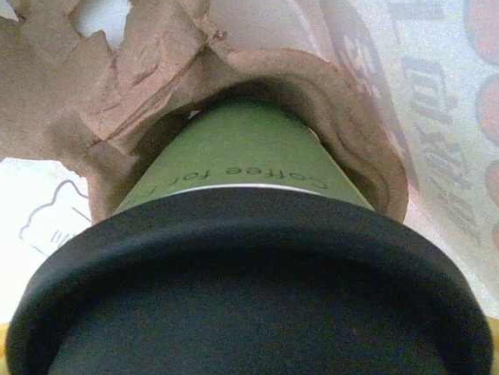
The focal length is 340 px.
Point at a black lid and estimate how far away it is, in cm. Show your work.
Position in the image: (247, 285)
Endpoints: (25, 292), (471, 292)
Size in pixels = 471 - 25 = 446 px
True size: about 7.6 cm
Depth = focal length * true size / size in pixels = 340 * 7.6 / 446 = 5.8 cm
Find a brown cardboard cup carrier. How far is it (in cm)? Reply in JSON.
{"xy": [160, 59], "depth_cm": 13.2}
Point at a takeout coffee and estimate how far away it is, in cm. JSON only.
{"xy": [242, 150], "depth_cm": 8.4}
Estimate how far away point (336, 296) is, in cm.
5.7
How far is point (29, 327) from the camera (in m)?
0.061
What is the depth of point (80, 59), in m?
0.142
